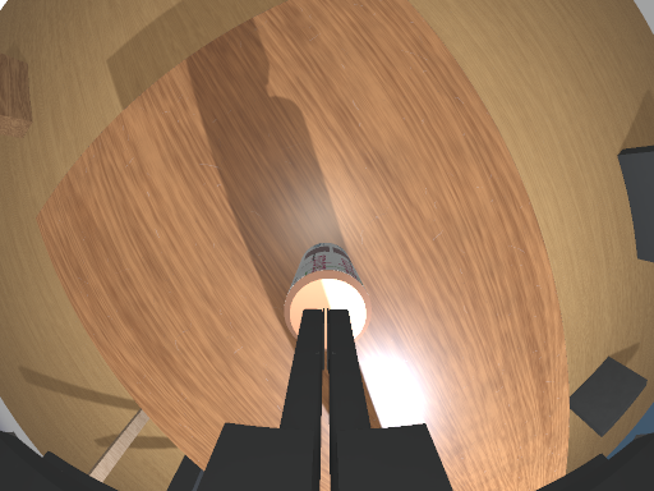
Along the gripper's own axes, the can seen at (327, 289) is offset from the fingertips by 1 millimeter to the right, 10 millimeters up and 33 millimeters forward.
Seen from the wrist camera, pixel (219, 201) sits off the gripper axis vertically, at 61 millimeters up.
Pixel (437, 133) lies roughly 252 millimeters from the fingertips.
The TCP must translate sideways to align with pixel (219, 201), by 115 millimeters to the left.
Counting only the direction the gripper points, pixel (219, 201) is ahead of the jaw tips by 167 millimeters.
Pixel (235, 308) is positioned to the gripper's left.
